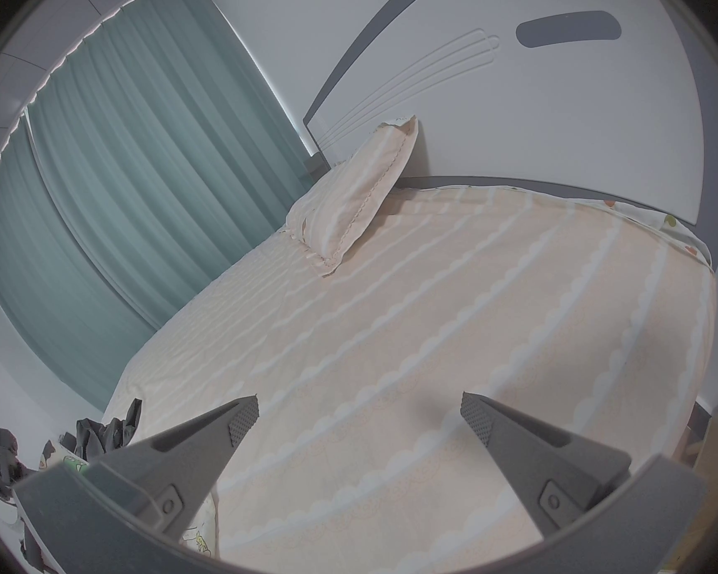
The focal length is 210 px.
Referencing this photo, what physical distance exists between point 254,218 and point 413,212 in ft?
4.29

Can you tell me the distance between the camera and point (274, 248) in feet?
2.81

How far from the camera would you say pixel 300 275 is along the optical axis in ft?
1.69

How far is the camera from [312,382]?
25.7 centimetres

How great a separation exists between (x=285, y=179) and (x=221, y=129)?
22.46 inches

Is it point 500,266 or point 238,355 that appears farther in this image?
point 238,355

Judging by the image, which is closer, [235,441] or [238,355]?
[235,441]

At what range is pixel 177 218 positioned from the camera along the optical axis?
45.09 inches

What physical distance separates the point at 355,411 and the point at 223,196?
1.57m

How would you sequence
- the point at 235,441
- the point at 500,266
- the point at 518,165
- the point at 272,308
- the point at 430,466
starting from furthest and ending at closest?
the point at 272,308 > the point at 518,165 > the point at 500,266 > the point at 430,466 > the point at 235,441

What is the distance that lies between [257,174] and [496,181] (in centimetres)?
146.7

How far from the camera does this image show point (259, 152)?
4.117ft

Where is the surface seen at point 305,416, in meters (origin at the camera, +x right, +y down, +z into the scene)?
(-0.062, 0.151, 0.221)

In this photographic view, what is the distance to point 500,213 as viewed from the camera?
0.33 metres

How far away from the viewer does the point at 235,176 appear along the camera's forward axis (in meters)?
1.24

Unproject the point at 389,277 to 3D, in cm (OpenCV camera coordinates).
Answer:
(4.9, -1.6, 34.8)

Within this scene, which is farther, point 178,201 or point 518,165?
point 178,201

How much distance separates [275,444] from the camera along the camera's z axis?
0.21 metres

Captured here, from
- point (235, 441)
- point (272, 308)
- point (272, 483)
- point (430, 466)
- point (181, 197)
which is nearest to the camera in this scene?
point (235, 441)

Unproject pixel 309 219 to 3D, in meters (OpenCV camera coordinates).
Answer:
(-0.135, -0.185, 0.568)

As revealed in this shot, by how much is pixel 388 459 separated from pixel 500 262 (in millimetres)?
268

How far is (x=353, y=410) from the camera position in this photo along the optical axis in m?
0.20

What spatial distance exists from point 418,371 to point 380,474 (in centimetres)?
10.6
